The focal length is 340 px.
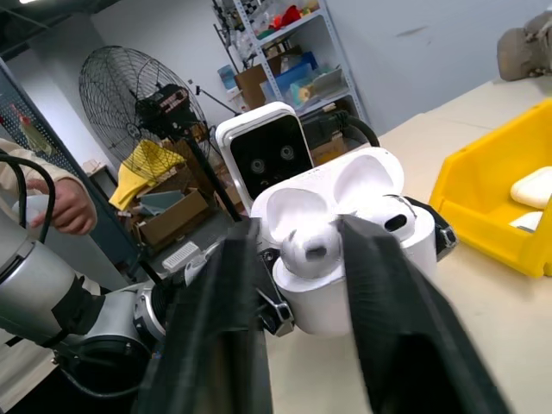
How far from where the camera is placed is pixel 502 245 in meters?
0.277

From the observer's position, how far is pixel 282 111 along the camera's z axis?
181 millimetres

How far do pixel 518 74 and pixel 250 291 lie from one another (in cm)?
78.0

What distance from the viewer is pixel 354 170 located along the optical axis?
16.0 cm

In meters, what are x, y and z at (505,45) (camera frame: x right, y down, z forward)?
(0.452, -0.311, 0.673)

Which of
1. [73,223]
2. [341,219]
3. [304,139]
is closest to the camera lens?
[341,219]

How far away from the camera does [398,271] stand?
0.224ft

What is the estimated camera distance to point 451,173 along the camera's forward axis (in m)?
0.329

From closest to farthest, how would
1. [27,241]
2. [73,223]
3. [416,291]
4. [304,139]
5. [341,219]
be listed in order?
[416,291] → [341,219] → [304,139] → [27,241] → [73,223]

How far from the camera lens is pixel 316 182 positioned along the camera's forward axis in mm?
161

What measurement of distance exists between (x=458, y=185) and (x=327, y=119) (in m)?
0.200

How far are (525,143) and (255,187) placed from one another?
0.312 m

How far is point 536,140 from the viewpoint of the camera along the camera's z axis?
35.0 cm

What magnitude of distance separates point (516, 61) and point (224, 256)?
2.628 ft

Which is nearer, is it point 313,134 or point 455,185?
point 313,134

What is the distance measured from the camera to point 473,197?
34.4cm

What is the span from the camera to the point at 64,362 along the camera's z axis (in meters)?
0.282

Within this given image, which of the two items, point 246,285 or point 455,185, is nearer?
point 246,285

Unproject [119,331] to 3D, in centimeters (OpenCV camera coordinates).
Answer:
(-13.3, 10.9, 29.0)

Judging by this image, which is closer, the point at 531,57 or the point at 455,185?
the point at 455,185

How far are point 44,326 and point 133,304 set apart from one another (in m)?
0.071

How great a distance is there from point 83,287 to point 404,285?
1.086 feet

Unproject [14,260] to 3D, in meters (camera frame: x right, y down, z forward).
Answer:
(-0.191, 0.042, 0.246)
